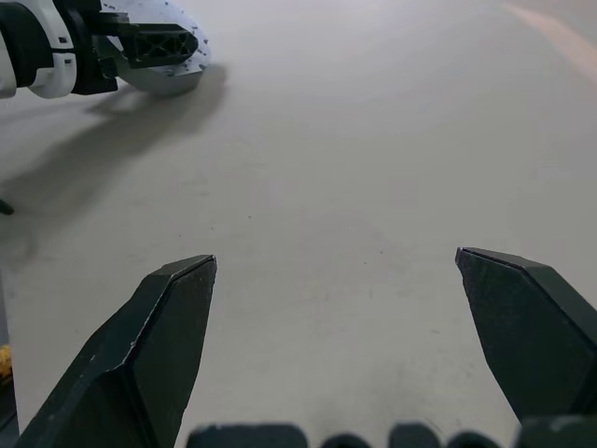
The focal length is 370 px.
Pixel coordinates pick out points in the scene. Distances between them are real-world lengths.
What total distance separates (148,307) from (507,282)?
0.075 meters

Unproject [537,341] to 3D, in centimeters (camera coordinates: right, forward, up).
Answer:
(4.7, 7.0, -2.3)

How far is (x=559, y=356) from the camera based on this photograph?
0.065 metres

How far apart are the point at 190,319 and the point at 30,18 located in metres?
0.241

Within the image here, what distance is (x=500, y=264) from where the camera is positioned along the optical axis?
0.083m

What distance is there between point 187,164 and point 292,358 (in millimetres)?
156

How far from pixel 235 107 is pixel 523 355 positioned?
0.875 ft

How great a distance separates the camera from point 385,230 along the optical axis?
20.9 centimetres

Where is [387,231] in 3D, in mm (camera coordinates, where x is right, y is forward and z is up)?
(54, 208, -5)

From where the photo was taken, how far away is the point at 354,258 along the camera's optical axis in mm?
198

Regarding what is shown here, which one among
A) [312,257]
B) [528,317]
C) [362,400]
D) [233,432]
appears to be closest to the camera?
[233,432]

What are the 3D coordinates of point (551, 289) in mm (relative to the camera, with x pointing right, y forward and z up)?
(50, 70, -13)

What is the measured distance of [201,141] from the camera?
26.9 centimetres

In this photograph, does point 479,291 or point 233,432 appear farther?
point 479,291

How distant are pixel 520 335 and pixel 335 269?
12.1 cm

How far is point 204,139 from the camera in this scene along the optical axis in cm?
27.0

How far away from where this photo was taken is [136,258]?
20.5 centimetres

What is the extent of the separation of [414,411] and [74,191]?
23.5 cm

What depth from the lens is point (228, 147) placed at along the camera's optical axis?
10.37 inches

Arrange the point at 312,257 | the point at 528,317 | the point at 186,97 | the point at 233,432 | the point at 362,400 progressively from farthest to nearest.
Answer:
the point at 186,97 > the point at 312,257 > the point at 362,400 > the point at 528,317 > the point at 233,432

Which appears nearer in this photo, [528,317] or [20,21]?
[528,317]

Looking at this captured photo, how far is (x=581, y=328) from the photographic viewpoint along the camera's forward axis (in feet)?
0.201
